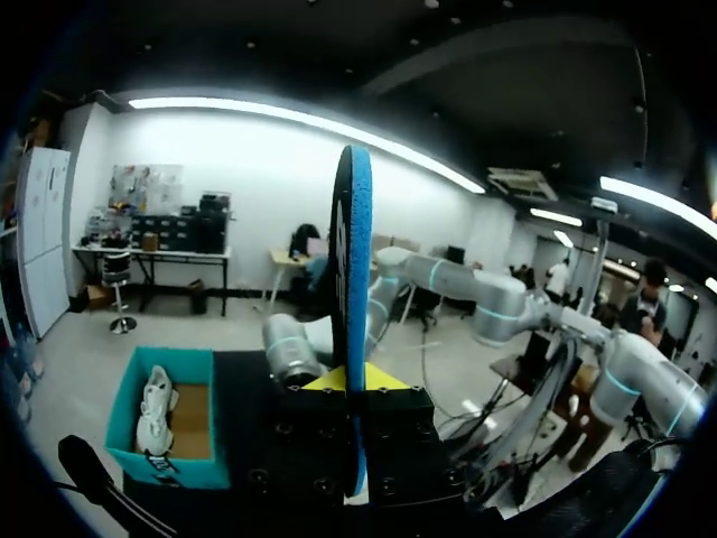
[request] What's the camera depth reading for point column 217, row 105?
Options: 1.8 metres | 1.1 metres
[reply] 1.8 metres
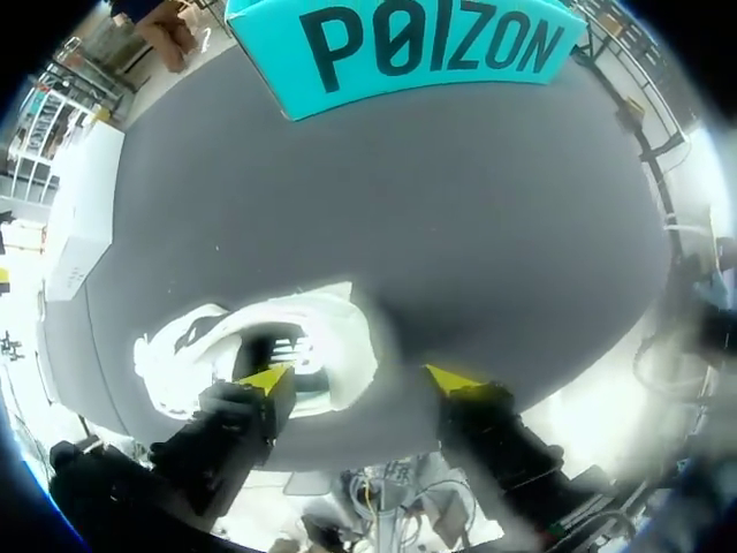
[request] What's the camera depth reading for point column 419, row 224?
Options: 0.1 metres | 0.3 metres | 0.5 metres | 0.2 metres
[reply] 0.2 metres
